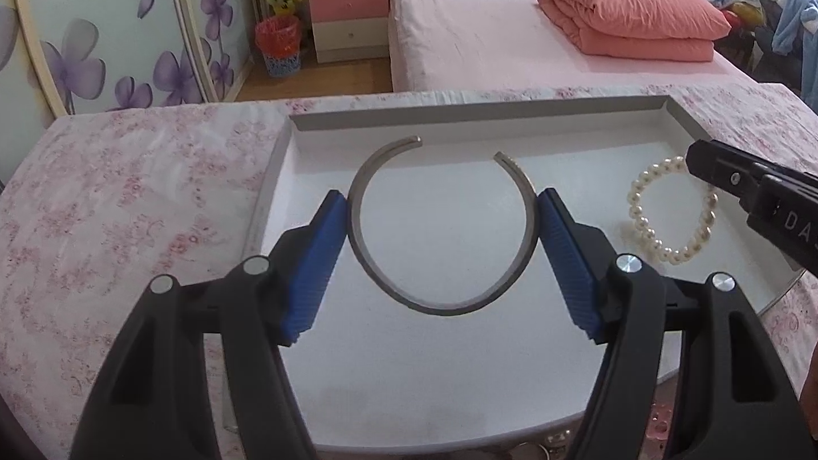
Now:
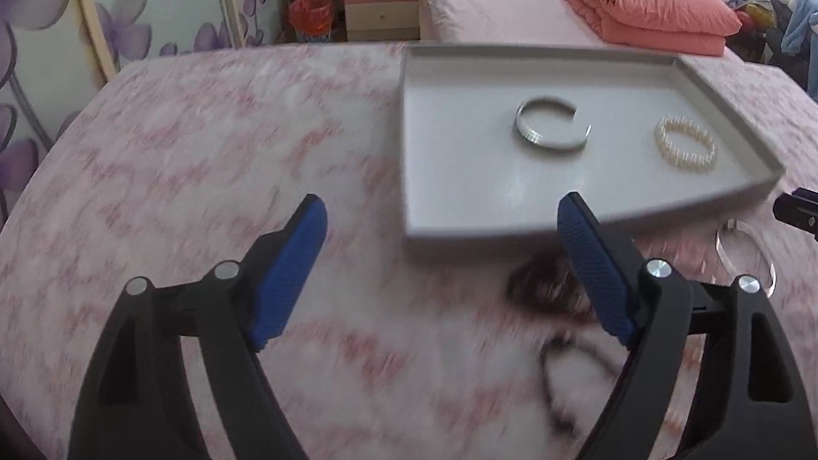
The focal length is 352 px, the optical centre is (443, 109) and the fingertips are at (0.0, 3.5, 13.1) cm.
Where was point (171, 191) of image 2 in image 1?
[63, 290]
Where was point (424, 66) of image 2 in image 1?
[313, 138]
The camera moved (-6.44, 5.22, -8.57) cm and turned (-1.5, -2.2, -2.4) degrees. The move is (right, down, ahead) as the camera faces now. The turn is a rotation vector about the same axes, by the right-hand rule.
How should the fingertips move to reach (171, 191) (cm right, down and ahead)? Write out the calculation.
In image 1: (63, 290)
Lens distortion: too large to triangulate
Depth ≈ 20.2 cm
Right of the camera ≈ -20.6 cm
Down from the camera ≈ 6.3 cm
Offset = (right, down, depth) - fingertips = (-20.6, 6.3, 20.2) - (0.0, 3.5, 13.1) = (-20.6, 2.8, 7.1) cm
Between the fingers? no
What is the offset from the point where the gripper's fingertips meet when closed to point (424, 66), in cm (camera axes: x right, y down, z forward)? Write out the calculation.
In image 1: (313, 138)
Lens distortion: small
Without the rotation = (313, 138) rotated by (1.5, 2.2, 2.4) degrees = (327, 123)
Disparity in x = 327 - 424 = -97 px
Pixels from centre = 327 - 443 = -116 px
Depth = (focal length · move right - pixels from centre · move ahead) / disparity = (352 · (-6.44) - (-116) · (-8.57)) / (-97) = (-2266.88 - 994.12) / (-97) = -3261 / (-97) = 33.6 cm
Right of the camera = (x - centre x) · depth / focal length = (424 - 443) · 33.6 / 352 = -1.8 cm
Down from the camera = (y - centre y) · depth / focal length = (66 - 109) · 33.6 / 352 = -4.1 cm
Offset = (right, down, depth) - fingertips = (-1.8, -4.1, 33.6) - (0.0, 3.5, 13.1) = (-1.8, -7.6, 20.5) cm
Between the fingers? no
